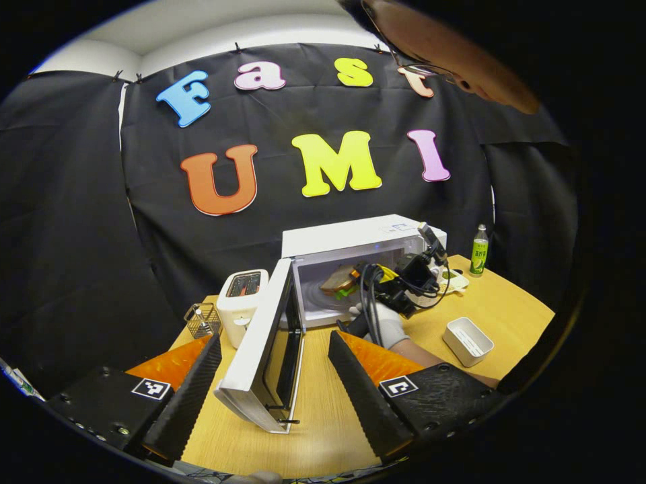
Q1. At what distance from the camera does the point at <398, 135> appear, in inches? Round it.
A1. 31 inches

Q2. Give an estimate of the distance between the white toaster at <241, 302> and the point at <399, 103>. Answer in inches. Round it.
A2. 42 inches

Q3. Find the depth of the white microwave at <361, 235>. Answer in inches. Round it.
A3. 20 inches

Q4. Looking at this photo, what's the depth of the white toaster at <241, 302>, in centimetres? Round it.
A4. 39 centimetres

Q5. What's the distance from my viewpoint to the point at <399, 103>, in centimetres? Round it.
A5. 75 centimetres

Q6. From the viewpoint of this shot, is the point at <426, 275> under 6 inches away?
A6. no

